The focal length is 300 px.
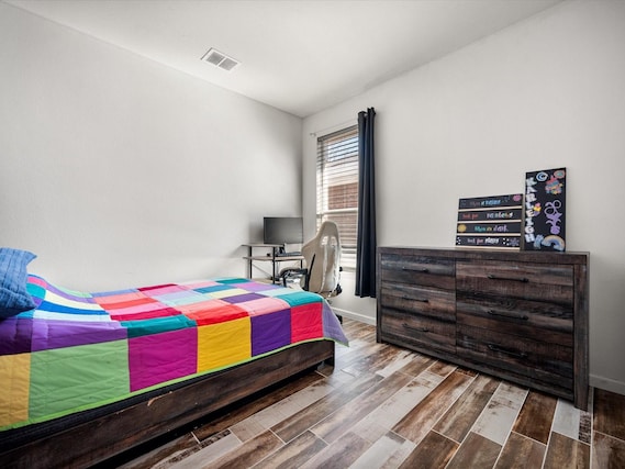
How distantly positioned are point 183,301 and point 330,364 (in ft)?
3.92

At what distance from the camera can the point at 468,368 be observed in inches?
87.4

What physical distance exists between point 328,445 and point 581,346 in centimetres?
157

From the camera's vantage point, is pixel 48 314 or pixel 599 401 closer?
pixel 48 314

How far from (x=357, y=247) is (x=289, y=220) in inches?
39.8

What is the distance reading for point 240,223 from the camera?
3706mm

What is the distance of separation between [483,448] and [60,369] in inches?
75.8

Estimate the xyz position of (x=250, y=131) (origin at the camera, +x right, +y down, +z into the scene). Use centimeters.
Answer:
(-77, -132, 381)

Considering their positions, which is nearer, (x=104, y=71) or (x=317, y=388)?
(x=317, y=388)

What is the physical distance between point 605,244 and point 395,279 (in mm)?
1477

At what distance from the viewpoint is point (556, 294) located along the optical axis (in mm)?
1788

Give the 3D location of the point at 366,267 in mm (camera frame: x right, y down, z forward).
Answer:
(613, 371, 3308)

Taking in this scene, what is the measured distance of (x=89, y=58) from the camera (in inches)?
105

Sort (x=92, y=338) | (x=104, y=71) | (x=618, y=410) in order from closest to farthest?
(x=92, y=338)
(x=618, y=410)
(x=104, y=71)

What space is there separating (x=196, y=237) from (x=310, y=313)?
1.83 m

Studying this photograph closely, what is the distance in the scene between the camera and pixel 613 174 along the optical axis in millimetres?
1900

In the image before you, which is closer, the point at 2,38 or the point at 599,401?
the point at 599,401

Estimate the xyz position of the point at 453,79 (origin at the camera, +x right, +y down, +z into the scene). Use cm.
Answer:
(133, -146, 272)

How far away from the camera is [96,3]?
7.49 feet

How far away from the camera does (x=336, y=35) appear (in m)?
2.55

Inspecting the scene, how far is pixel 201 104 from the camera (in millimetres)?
3371

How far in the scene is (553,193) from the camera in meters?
2.11

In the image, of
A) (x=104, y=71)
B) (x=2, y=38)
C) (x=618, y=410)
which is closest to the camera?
(x=618, y=410)
